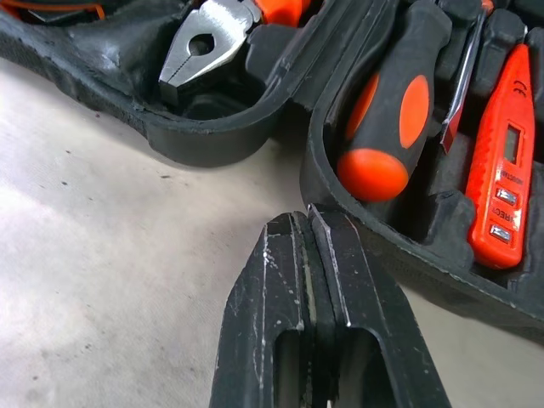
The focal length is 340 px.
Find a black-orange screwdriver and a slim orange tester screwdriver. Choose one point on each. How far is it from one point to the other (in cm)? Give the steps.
Black-orange screwdriver: at (386, 135), depth: about 10.0 cm
Slim orange tester screwdriver: at (499, 178), depth: about 10.9 cm
Offset across the image: about 4.2 cm
Depth offset = 10.9 - 10.0 = 0.9 cm
Total distance = sqrt(offset across the image^2 + depth offset^2) = sqrt(4.2^2 + 0.9^2) = 4.3 cm
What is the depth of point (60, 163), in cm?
10.7
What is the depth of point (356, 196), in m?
0.105
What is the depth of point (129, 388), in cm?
8.3
